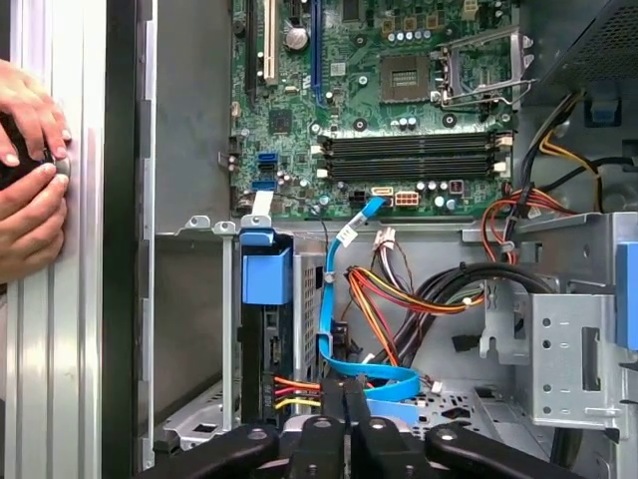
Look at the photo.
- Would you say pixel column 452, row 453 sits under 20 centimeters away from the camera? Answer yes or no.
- yes
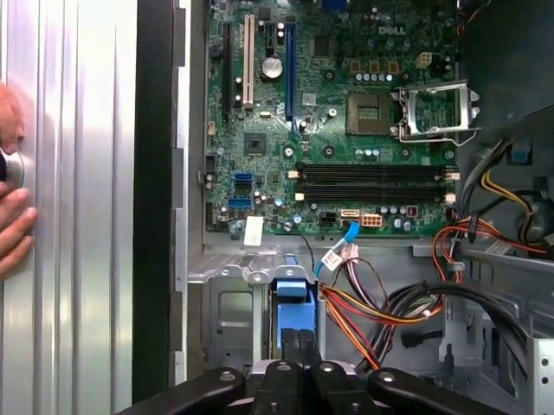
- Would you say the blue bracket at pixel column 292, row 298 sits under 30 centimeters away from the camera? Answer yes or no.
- yes
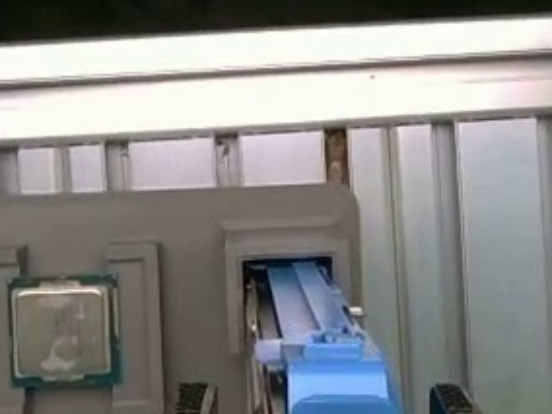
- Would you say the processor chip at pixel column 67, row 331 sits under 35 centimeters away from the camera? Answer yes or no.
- yes
